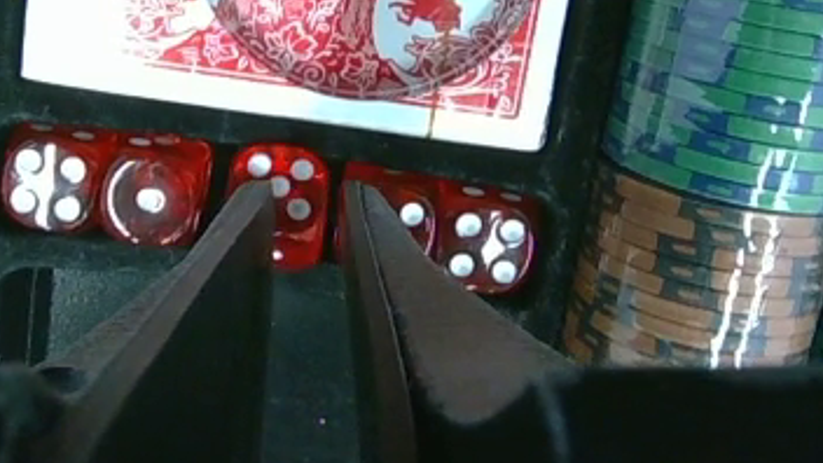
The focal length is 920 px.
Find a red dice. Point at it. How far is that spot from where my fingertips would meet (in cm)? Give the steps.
Where the fingertips would meet: at (305, 207), depth ≈ 14.9 cm
Red dice: at (54, 167), depth ≈ 16.1 cm
Forward = object depth − fingertip depth = 16.1 − 14.9 = 1.2 cm
Right of the fingertips ≈ -4.4 cm
Down from the fingertips ≈ -0.6 cm
Total distance = √(forward² + right² + down²) = √(1.2² + (-4.4)² + (-0.6)²) = 4.6 cm
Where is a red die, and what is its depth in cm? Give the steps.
Location: (153, 195)
Edges: (144, 243), (166, 133)
Span in the image = √((166 − 144)² + (243 − 133)²) = 112 px
Actual span ≈ 2.0 cm
Distance from the camera = focal length × actual span / span in the image = 920 × 2.0 / 112 = 16.4 cm
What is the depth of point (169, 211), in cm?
16.3
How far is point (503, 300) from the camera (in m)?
0.166
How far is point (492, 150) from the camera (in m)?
0.160
